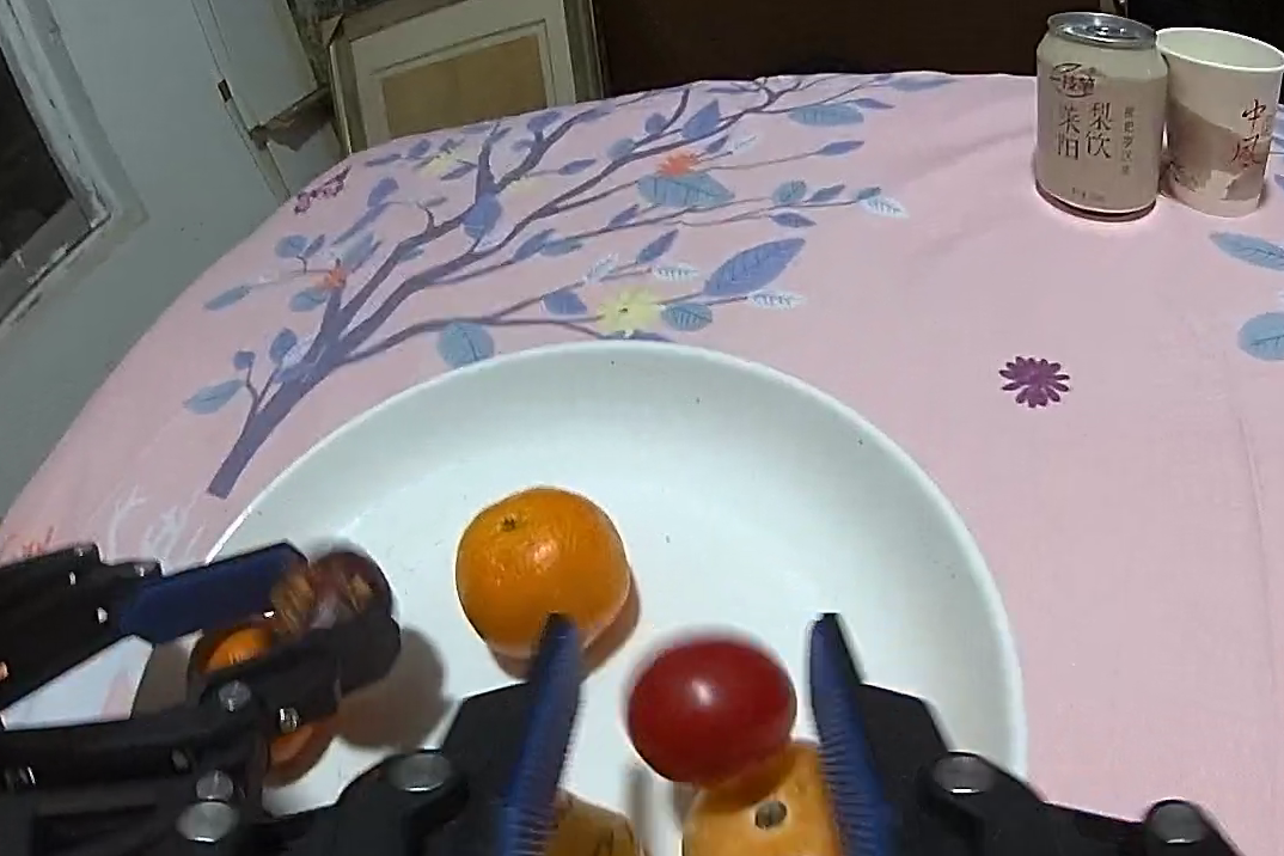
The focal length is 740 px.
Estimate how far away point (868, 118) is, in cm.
41.1
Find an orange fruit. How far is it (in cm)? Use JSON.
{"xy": [543, 554], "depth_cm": 17.9}
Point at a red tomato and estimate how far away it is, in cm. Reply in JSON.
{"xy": [708, 710], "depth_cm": 11.0}
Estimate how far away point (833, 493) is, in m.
0.20
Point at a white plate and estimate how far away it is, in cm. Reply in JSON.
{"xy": [762, 511], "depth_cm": 21.5}
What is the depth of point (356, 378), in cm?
33.4
